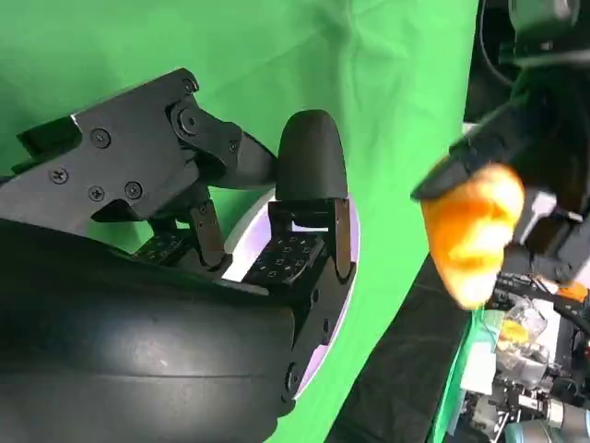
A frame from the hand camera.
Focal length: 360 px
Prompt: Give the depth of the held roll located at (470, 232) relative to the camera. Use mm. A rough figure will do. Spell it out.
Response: one hundred eighty-seven millimetres

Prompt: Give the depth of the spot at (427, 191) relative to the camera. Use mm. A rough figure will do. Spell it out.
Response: two hundred three millimetres

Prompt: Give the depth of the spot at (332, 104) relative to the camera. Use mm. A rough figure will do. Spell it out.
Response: two hundred ninety-three millimetres

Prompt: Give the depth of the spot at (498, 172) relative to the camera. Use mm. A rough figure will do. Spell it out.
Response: one hundred ninety-two millimetres

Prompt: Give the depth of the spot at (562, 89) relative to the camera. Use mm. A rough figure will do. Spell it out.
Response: one hundred ninety millimetres

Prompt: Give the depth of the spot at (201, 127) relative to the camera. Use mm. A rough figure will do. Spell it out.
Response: one hundred five millimetres

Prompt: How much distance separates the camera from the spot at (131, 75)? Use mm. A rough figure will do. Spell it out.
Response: one hundred fifty-seven millimetres

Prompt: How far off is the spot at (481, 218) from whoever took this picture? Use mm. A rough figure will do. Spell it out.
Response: one hundred eighty-six millimetres

